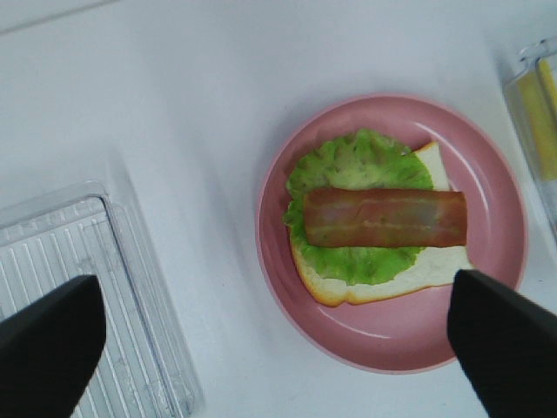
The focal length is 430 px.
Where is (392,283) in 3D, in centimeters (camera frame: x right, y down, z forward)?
(8.8, 7.1, 32.9)

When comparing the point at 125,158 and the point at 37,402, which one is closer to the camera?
the point at 37,402

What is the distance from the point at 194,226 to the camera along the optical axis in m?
0.347

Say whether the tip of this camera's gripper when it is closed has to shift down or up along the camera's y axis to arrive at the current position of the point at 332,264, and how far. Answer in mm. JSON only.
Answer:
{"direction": "down", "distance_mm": 25}

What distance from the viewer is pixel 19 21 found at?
1.136 ft

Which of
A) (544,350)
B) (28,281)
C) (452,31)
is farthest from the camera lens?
(452,31)

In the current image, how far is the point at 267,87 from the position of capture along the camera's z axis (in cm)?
35.7

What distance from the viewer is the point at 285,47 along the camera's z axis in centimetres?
36.0

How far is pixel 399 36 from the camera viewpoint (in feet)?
1.201

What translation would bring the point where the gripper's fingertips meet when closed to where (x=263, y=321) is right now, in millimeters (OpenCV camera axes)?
(-11, 74, 224)

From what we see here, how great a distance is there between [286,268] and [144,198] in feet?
0.417

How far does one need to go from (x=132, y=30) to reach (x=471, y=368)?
1.124 ft

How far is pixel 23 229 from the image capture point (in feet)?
1.109

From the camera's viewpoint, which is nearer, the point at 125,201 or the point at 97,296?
the point at 97,296

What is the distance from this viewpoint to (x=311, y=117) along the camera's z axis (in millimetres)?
325

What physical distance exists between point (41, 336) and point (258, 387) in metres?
0.282

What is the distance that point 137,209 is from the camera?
34.5 cm

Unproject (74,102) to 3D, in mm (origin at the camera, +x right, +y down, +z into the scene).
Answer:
(-162, -70, 347)

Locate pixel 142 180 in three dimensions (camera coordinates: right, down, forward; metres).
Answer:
(-0.108, -0.007, 0.347)

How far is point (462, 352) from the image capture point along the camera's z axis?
4.51 inches

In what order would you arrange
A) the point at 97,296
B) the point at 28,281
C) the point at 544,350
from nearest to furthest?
the point at 544,350
the point at 97,296
the point at 28,281

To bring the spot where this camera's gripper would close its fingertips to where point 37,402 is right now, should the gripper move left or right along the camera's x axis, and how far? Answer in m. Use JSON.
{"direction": "left", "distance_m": 0.049}

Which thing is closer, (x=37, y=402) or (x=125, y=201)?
(x=37, y=402)

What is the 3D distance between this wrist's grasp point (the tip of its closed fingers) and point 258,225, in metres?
0.199

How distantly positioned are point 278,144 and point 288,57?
0.073 meters

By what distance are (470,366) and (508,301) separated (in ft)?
0.081

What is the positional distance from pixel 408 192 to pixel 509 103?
131 millimetres
